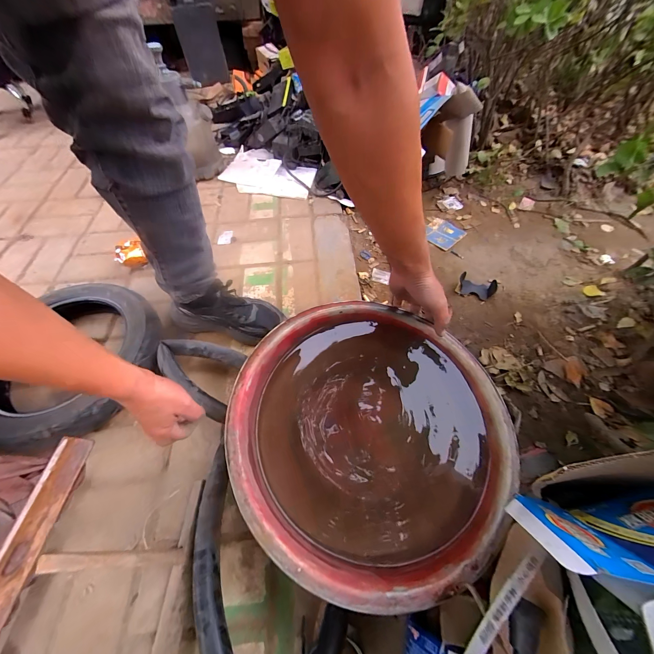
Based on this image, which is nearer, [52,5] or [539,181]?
[52,5]

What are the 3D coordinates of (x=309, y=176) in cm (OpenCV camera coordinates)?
(-6.6, -55.5, 102.8)

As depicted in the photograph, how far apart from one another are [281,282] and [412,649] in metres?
0.670

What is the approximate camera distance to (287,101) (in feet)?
3.561

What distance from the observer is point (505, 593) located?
0.754 ft

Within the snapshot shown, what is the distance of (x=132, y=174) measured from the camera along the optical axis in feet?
1.204

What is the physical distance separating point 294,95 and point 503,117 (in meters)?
0.857

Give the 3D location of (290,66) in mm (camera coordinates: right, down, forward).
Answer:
(-156, -1107, 1184)

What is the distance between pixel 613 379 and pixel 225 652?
0.777 m

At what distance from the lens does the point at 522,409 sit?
0.542m

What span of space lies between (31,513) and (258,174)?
3.291 ft

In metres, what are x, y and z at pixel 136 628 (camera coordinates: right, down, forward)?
(-0.254, 0.402, 0.372)

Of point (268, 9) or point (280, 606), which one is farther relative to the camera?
point (268, 9)

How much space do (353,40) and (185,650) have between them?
2.237 ft

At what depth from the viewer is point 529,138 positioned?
1058 mm

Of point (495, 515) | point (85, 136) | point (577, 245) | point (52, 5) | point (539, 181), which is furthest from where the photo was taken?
point (539, 181)

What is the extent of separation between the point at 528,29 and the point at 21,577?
1211mm

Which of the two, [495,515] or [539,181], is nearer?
[495,515]

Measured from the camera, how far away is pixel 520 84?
122.6cm

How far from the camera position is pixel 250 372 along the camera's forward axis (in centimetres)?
41.8

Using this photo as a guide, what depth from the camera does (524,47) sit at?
80.3cm

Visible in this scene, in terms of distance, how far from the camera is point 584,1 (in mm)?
627

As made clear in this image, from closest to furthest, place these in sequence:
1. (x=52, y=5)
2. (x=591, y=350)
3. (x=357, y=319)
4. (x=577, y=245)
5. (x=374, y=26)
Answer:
(x=374, y=26) → (x=52, y=5) → (x=357, y=319) → (x=591, y=350) → (x=577, y=245)
